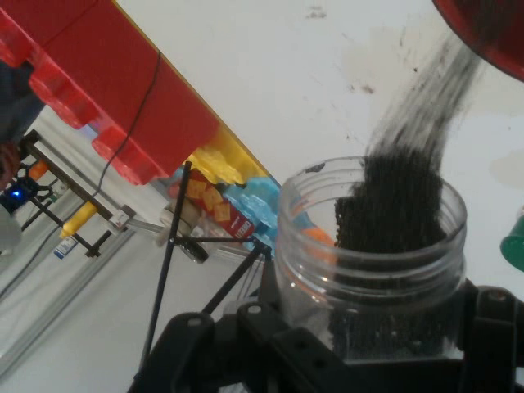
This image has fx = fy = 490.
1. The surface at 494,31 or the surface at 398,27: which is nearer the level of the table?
The surface at 398,27
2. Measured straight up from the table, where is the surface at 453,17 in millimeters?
Approx. 58 millimeters
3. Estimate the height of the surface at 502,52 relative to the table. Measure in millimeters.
Approx. 56 millimeters
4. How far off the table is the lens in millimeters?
Approx. 268 millimeters
